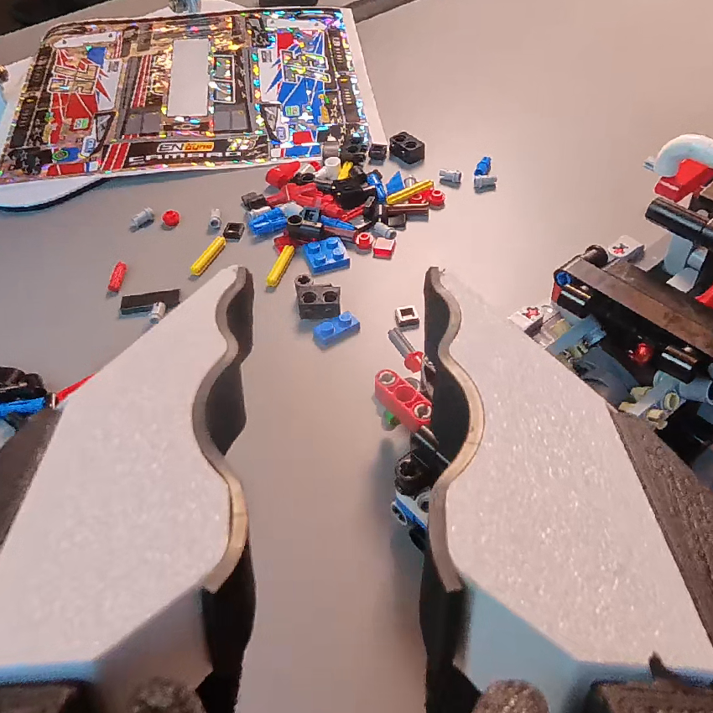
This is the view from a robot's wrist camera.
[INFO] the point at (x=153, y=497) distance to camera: 3.2 inches
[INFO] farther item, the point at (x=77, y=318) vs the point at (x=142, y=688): the point at (x=77, y=318)
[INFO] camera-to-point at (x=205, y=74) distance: 15.2 inches
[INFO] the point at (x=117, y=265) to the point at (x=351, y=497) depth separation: 2.9 inches
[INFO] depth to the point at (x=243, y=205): 12.3 inches
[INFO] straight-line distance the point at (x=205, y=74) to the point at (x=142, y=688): 15.0 inches
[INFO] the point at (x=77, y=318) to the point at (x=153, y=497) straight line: 8.3 inches
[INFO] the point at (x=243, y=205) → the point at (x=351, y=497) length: 6.4 inches
